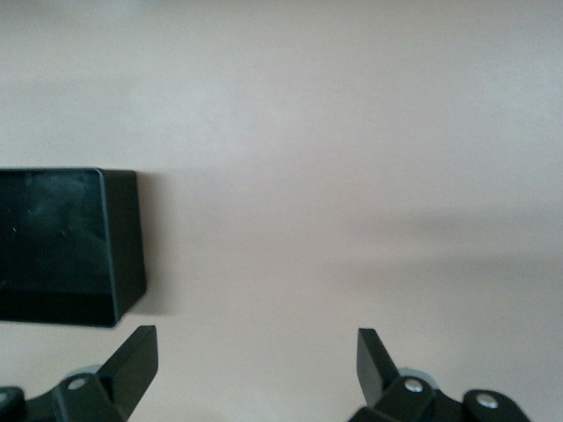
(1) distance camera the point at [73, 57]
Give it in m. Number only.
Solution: 0.558
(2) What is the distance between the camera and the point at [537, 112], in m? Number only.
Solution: 0.472
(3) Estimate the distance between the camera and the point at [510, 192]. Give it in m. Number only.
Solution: 0.493
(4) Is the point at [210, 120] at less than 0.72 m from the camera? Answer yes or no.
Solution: Yes.
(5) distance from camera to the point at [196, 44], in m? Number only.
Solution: 0.526
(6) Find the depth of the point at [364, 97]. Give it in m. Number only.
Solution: 0.502
